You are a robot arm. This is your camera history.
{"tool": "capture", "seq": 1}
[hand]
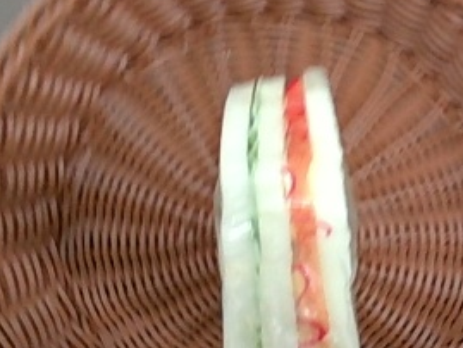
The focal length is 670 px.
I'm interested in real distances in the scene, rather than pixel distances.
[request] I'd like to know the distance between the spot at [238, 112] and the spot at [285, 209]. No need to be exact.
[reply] Approx. 0.05 meters.
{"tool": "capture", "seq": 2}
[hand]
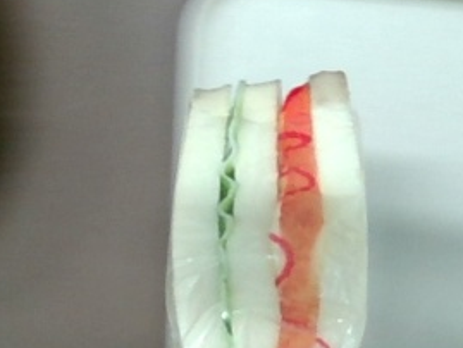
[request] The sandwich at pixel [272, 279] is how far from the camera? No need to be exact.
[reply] Approx. 0.14 meters.
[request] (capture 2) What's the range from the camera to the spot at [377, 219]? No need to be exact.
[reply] Approx. 0.36 meters.
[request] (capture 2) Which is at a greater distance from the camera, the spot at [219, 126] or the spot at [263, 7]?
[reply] The spot at [263, 7].
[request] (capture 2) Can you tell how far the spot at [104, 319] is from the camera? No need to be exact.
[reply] Approx. 0.40 meters.
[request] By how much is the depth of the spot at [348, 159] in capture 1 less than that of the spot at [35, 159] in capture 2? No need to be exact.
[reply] 0.06 meters.
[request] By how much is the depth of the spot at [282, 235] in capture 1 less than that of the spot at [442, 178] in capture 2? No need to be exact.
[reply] 0.12 meters.
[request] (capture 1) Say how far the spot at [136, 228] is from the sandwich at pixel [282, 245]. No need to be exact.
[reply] Approx. 0.13 meters.
